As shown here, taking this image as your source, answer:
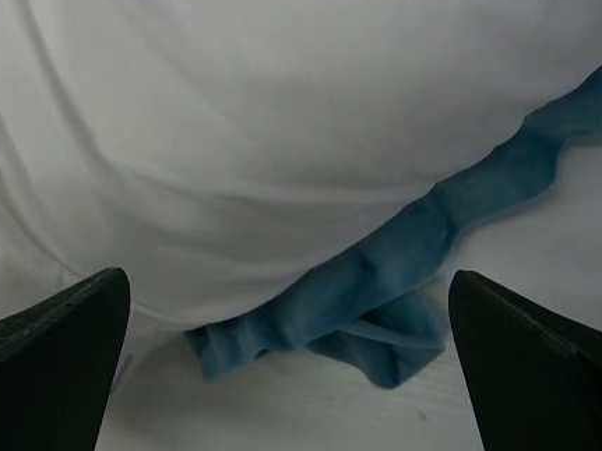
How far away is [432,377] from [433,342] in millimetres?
34

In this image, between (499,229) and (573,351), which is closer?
(573,351)

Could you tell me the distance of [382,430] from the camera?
320mm

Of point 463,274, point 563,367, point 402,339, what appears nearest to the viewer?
point 563,367

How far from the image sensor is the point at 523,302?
0.115 meters

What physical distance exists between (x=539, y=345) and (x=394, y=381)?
21.7 cm

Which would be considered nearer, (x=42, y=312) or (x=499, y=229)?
(x=42, y=312)

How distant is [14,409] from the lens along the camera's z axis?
0.295 feet

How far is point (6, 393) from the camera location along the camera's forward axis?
0.087 metres

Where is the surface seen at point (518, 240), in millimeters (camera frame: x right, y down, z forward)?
(114, 8, 291)

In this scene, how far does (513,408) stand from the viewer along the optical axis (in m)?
0.107

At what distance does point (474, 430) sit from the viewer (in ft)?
0.997

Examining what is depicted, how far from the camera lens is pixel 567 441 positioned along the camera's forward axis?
8.6cm

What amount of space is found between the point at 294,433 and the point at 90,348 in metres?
0.238

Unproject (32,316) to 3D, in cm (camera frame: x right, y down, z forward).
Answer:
(-5.3, 1.8, 10.6)

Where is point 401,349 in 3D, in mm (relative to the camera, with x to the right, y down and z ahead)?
(52, 65, 292)

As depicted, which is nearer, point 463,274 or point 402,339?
point 463,274

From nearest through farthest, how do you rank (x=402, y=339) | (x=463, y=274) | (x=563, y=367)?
(x=563, y=367)
(x=463, y=274)
(x=402, y=339)

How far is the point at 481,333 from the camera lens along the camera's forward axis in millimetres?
124

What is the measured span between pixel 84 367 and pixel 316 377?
22.5 cm

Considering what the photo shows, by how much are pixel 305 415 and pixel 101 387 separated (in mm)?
221

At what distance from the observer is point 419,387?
31.2 centimetres

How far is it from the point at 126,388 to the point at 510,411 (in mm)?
315
